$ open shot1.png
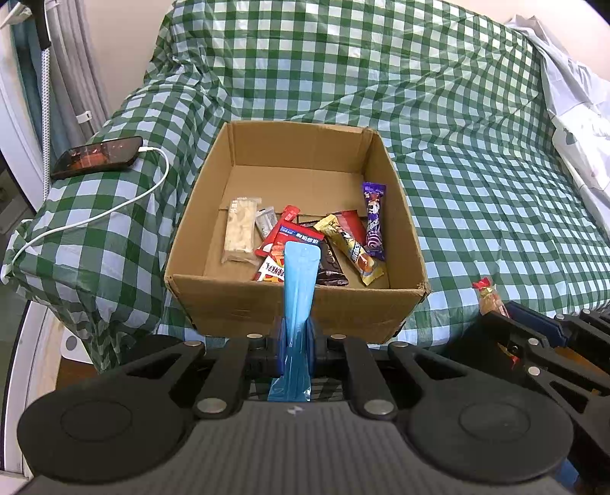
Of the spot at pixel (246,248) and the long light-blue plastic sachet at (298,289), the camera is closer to the long light-blue plastic sachet at (298,289).
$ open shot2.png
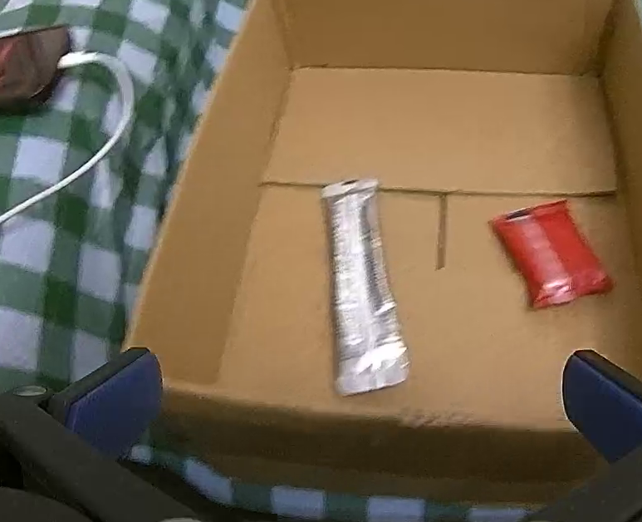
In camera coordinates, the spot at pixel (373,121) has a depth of 48.2 cm.
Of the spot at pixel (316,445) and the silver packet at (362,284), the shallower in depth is the spot at pixel (316,445).
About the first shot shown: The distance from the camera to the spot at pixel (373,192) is 42.5 cm.
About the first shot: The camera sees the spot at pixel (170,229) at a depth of 44.0 cm.
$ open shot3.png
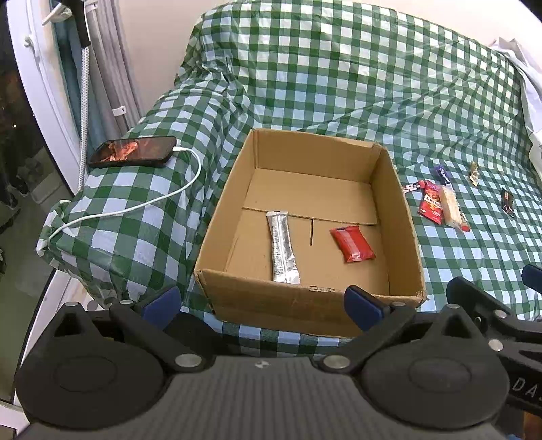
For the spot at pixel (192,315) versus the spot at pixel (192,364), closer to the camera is the spot at pixel (192,364).
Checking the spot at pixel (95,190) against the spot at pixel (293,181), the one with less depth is the spot at pixel (95,190).
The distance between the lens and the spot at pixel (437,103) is 59.1 cm.
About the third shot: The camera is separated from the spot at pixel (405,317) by 8.0 cm.
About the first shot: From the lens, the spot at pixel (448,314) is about 39.3 cm away.
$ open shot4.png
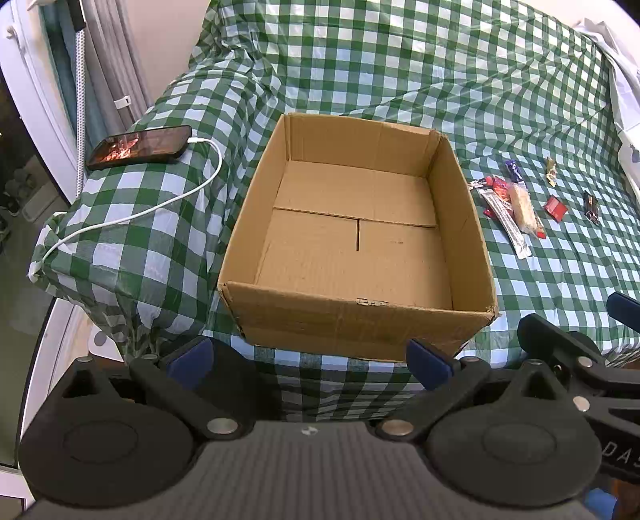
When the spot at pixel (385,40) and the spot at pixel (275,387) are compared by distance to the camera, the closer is the spot at pixel (275,387).
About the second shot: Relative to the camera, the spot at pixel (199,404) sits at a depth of 27.7 cm.
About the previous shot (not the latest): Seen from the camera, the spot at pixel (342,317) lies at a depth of 30.0 cm.
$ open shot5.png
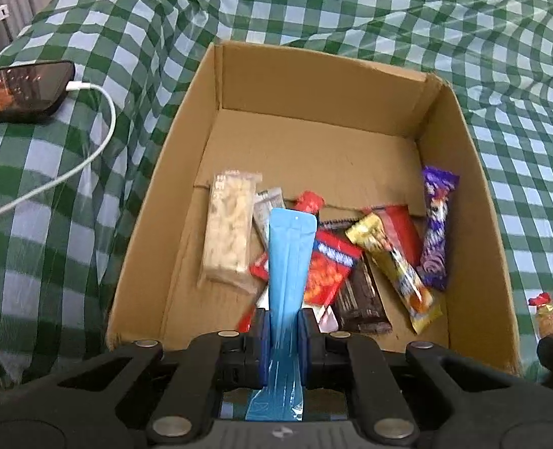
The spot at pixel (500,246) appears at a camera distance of 26.8 cm.
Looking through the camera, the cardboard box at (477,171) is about 31.8 cm away.
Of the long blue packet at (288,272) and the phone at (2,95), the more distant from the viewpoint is the phone.
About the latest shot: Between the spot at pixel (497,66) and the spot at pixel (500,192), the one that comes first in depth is the spot at pixel (500,192).
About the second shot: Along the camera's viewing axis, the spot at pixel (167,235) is 32.4 cm out.
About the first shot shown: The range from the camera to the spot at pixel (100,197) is 31.1 cm.
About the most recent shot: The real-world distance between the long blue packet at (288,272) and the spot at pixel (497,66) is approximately 67.8 cm.
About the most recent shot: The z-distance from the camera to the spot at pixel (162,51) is 49.8 cm.
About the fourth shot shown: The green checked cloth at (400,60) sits 58.6 cm from the camera.
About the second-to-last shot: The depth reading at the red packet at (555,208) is 51.1 cm.
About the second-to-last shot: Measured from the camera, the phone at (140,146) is 34.6 cm away.
